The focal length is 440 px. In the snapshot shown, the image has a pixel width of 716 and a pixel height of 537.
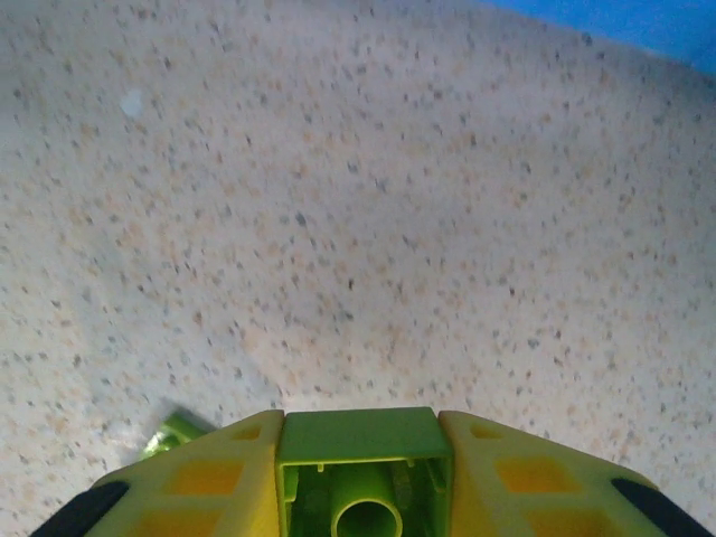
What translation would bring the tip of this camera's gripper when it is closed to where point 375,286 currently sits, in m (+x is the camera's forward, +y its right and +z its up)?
(0.068, 0.004, 0.030)

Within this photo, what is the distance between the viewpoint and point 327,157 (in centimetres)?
15.8

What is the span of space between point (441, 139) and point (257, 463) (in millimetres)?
128

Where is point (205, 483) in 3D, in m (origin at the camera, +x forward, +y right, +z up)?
(0.071, -0.025, -0.035)

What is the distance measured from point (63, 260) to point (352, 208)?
10.6cm

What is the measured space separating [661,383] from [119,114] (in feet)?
0.74

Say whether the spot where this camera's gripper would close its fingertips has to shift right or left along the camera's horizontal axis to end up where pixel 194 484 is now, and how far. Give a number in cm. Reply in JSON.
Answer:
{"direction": "left", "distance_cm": 2.8}

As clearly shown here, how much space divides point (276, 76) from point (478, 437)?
0.14 metres

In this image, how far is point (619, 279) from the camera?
16.3 centimetres

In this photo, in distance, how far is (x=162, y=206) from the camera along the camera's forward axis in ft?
0.52

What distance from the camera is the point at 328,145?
0.519ft

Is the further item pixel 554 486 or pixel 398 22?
pixel 398 22

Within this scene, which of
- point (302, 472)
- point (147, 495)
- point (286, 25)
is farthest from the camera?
point (286, 25)

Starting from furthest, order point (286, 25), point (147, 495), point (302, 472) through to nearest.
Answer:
point (286, 25) > point (302, 472) > point (147, 495)

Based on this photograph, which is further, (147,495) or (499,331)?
(499,331)

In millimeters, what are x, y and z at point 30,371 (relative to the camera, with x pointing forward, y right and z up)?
(158, -120, -36)

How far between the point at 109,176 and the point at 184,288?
4.8 centimetres

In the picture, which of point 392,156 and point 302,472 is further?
point 392,156

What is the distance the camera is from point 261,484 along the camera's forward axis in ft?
0.20

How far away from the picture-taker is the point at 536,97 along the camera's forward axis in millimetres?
159

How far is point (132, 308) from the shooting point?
158 millimetres

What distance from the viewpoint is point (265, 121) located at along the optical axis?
0.16 metres

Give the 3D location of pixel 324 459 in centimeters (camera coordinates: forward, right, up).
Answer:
(7.5, -0.6, -3.2)

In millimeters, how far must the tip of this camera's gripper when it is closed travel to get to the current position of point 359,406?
71

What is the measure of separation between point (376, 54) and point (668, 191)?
120 millimetres

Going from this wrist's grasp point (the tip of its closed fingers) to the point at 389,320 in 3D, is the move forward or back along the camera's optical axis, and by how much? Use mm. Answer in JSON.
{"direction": "forward", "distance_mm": 68}

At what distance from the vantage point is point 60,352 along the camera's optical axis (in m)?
0.16
